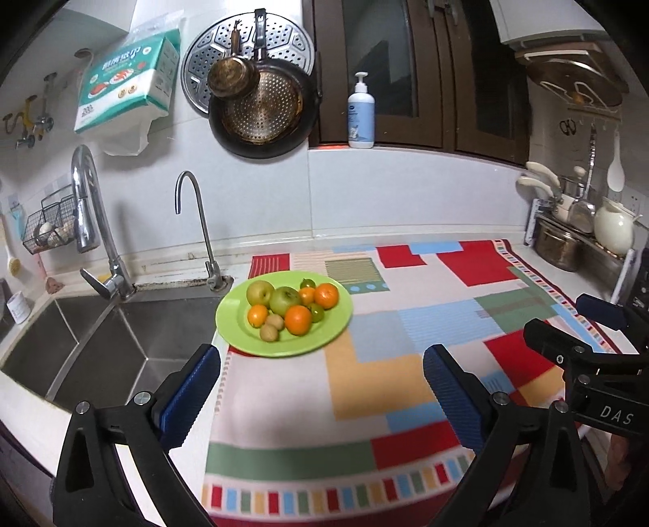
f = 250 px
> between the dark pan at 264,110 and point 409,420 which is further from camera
The dark pan at 264,110
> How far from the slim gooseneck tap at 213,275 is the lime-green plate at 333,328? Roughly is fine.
About 285 mm
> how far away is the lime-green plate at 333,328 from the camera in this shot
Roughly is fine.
About 348 mm
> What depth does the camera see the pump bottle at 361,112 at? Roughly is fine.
About 458 mm
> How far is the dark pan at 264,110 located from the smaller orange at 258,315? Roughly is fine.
About 381 mm
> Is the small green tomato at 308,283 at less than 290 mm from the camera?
No
